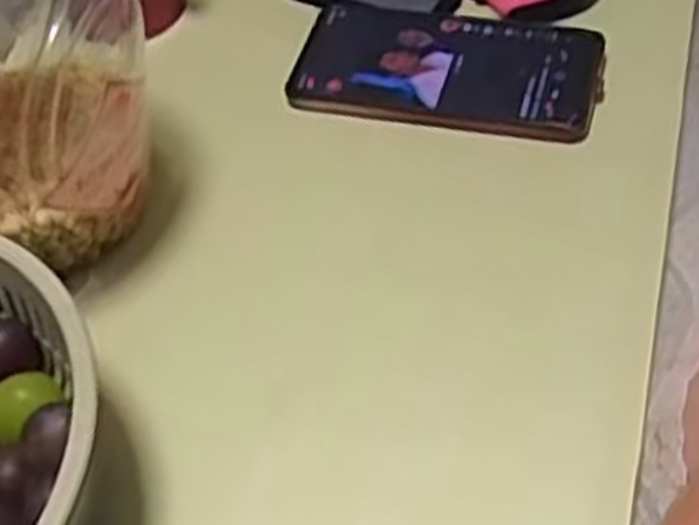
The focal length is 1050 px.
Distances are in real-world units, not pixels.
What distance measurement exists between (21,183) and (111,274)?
0.269 ft

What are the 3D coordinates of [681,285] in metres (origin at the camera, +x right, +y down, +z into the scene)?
(0.158, 0.011, 0.484)

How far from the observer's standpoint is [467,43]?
1.898 ft

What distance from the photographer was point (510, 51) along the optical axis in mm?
575

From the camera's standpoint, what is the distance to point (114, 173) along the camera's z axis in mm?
489

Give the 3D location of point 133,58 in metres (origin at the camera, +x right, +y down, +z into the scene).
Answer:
(-0.095, -0.092, 0.483)

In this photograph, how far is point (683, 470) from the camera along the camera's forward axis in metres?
0.414

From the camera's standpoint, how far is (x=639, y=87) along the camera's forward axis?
2.845 feet

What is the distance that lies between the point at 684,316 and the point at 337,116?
0.217m

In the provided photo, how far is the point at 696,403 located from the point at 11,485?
27.1cm

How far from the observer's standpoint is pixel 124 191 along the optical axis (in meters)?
0.502

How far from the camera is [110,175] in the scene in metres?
0.482

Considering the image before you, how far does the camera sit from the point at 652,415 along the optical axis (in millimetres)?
433

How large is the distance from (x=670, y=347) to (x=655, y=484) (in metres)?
0.066

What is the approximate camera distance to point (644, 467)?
42.6 cm

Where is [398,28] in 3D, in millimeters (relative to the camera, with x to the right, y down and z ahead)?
(28, -130, 580)
